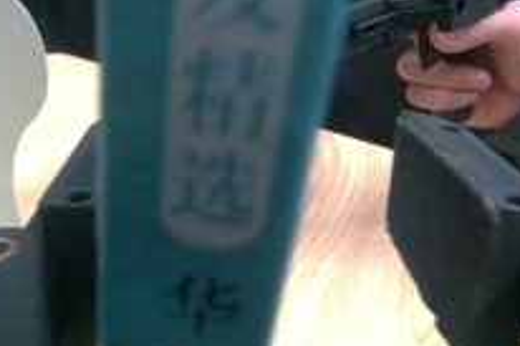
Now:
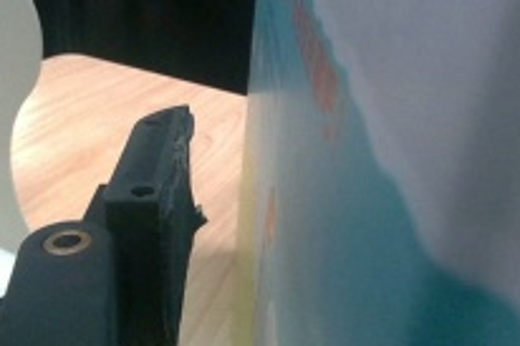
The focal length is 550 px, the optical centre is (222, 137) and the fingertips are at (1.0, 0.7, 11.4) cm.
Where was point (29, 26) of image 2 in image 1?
[32, 52]
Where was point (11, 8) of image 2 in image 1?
[13, 33]
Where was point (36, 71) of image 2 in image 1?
[42, 99]
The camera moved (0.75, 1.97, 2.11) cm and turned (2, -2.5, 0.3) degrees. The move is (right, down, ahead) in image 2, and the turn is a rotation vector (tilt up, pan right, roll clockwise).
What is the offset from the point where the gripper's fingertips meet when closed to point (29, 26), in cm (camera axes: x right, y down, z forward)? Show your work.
In image 1: (32, 52)
Lens distortion: small
Corrected for the turn = (32, 52) rotated by (-2, 2.5, -0.3) degrees = (59, 74)
Disparity in y = 74 - 26 = 48 px
Pixels from centre = 74 - 137 = -63 px
Depth = (focal length * move down - pixels from centre * move ahead) / disparity = (550 * 1.97 - (-63) * 2.11) / 48 = (1083.5 - (-132.93)) / 48 = 1216.43 / 48 = 25.3 cm
Right of the camera = (x - centre x) * depth / focal length = (29 - 222) * 25.3 / 550 = -8.9 cm
Down from the camera = (y - centre y) * depth / focal length = (26 - 137) * 25.3 / 550 = -5.1 cm
Offset = (right, down, depth) - fingertips = (-8.9, -5.1, 25.3) - (1.0, 0.7, 11.4) = (-9.9, -5.8, 13.9) cm
Between the fingers? no
